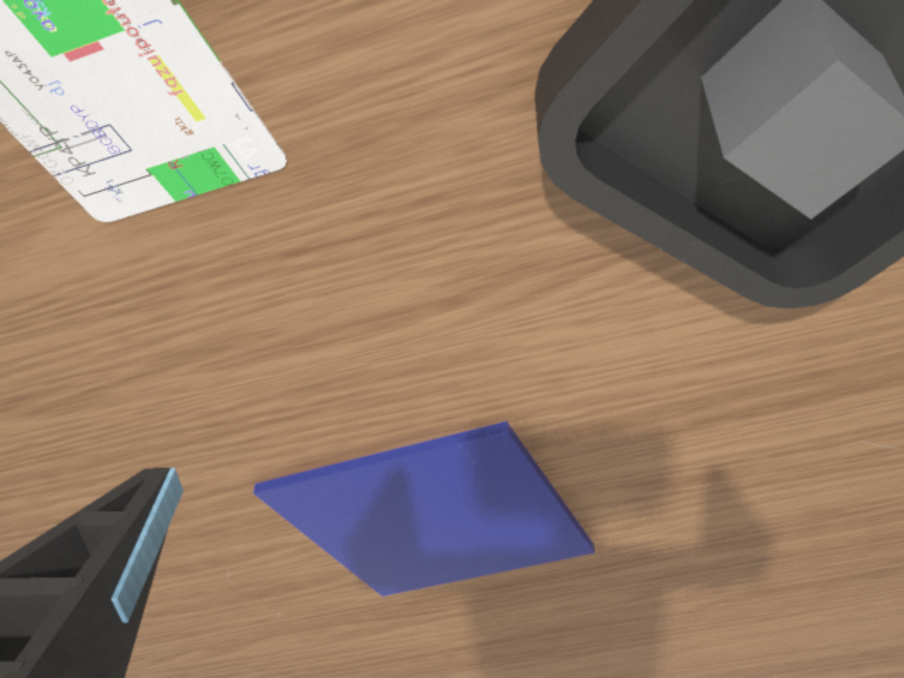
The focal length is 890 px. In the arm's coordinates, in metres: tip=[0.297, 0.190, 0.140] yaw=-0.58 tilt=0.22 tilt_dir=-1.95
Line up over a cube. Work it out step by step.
Cube: pixel (808, 106)
Spot straight below the gripper: (517, 13)
Offset right in the image ≈ 0.054 m
Offset up in the image ≈ -0.004 m
Image right, in the arm's axes = (cos(yaw), sin(yaw)) = (cos(-0.58), sin(-0.58)) = (0.836, -0.548)
Image up, in the arm's axes = (-sin(yaw), cos(yaw)) = (0.548, 0.836)
Move = offset right · image right + offset up · image up = 0.054 · (0.836, -0.548) + (-0.004) · (0.548, 0.836) = (0.043, -0.033) m
New position = tip + move = (0.297, 0.190) + (0.043, -0.033) = (0.340, 0.157) m
Length of the move = √(0.043² + (-0.033)²) = 0.054 m
Lined up before moving (within 0.02 m)? 0.054 ≥ 0.02, so no
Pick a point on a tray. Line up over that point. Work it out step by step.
Tray: pixel (740, 235)
Spot straight below the gripper: (517, 13)
Offset right in the image ≈ 0.056 m
Offset up in the image ≈ -0.062 m
Image right, in the arm's axes = (cos(yaw), sin(yaw)) = (cos(-0.58), sin(-0.58)) = (0.836, -0.548)
Image up, in the arm's axes = (-sin(yaw), cos(yaw)) = (0.548, 0.836)
Move = offset right · image right + offset up · image up = 0.056 · (0.836, -0.548) + (-0.062) · (0.548, 0.836) = (0.013, -0.083) m
New position = tip + move = (0.297, 0.190) + (0.013, -0.083) = (0.310, 0.107) m
Length of the move = √(0.013² + (-0.083)²) = 0.084 m
Lined up before moving (within 0.02 m)? 0.084 ≥ 0.02, so no
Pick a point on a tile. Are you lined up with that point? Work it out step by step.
Tile: pixel (432, 512)
Spot straight below the gripper: (517, 13)
Offset right in the image ≈ -0.038 m
Offset up in the image ≈ -0.202 m
Image right, in the arm's axes = (cos(yaw), sin(yaw)) = (cos(-0.58), sin(-0.58)) = (0.836, -0.548)
Image up, in the arm's axes = (-sin(yaw), cos(yaw)) = (0.548, 0.836)
Move = offset right · image right + offset up · image up = -0.038 · (0.836, -0.548) + (-0.202) · (0.548, 0.836) = (-0.142, -0.148) m
New position = tip + move = (0.297, 0.190) + (-0.142, -0.148) = (0.155, 0.042) m
Length of the move = √((-0.142)² + (-0.148)²) = 0.205 m
Lined up (within 0.02 m)? 0.205 ≥ 0.02, so no
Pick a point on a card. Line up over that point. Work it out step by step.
Card: pixel (108, 96)
Spot straight below the gripper: (517, 13)
Offset right in the image ≈ -0.090 m
Offset up in the image ≈ -0.016 m
Image right, in the arm's axes = (cos(yaw), sin(yaw)) = (cos(-0.58), sin(-0.58)) = (0.836, -0.548)
Image up, in the arm's axes = (-sin(yaw), cos(yaw)) = (0.548, 0.836)
Move = offset right · image right + offset up · image up = -0.090 · (0.836, -0.548) + (-0.016) · (0.548, 0.836) = (-0.084, 0.036) m
New position = tip + move = (0.297, 0.190) + (-0.084, 0.036) = (0.213, 0.226) m
Length of the move = √((-0.084)² + 0.036²) = 0.091 m
Lined up before moving (within 0.02 m)? 0.091 ≥ 0.02, so no
